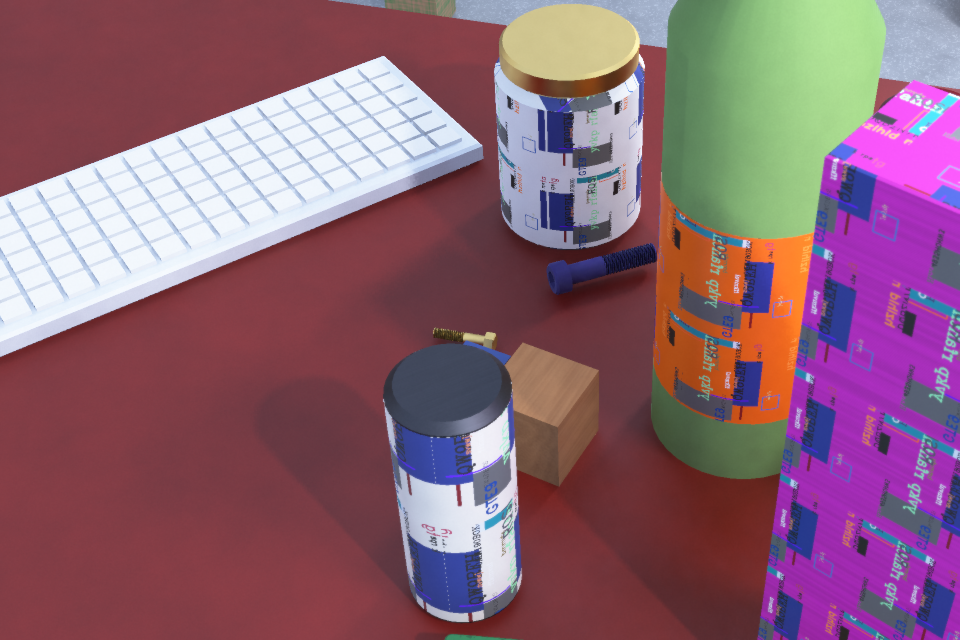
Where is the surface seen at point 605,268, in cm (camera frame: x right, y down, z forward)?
(7.2, -2.9, 81.4)

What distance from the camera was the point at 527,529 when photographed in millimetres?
693

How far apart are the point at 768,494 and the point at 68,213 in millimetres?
456

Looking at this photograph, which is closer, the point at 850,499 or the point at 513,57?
the point at 850,499

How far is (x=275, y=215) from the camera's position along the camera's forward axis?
2.829 ft

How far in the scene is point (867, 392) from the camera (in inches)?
18.38

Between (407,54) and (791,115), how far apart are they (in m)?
0.50

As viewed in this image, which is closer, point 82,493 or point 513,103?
point 82,493

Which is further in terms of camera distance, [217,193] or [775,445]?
[217,193]

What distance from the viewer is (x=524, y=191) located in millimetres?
821

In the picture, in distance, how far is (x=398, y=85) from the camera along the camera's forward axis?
954mm

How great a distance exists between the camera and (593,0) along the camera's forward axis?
2.62 m

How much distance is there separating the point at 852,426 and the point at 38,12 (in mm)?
806

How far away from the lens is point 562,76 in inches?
30.02

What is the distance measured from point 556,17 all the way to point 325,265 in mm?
198

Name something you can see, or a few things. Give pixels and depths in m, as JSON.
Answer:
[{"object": "can", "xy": [456, 479], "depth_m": 0.582}, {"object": "keyboard", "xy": [215, 195], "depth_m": 0.877}]

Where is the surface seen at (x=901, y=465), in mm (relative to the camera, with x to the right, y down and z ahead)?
(141, 49, 475)

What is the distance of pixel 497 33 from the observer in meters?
1.03
